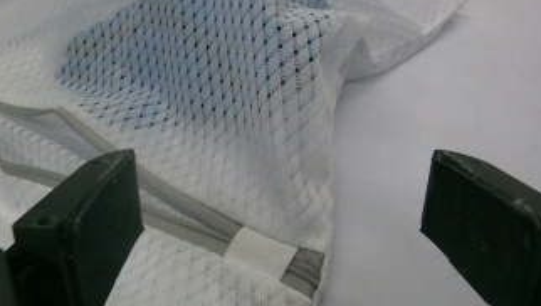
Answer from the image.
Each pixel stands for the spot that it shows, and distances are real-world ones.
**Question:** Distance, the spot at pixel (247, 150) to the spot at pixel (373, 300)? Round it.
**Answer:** 8cm

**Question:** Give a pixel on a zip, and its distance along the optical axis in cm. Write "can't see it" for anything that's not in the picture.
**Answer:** (276, 259), 14cm

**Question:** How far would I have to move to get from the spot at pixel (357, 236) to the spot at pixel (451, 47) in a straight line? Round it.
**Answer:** 17cm

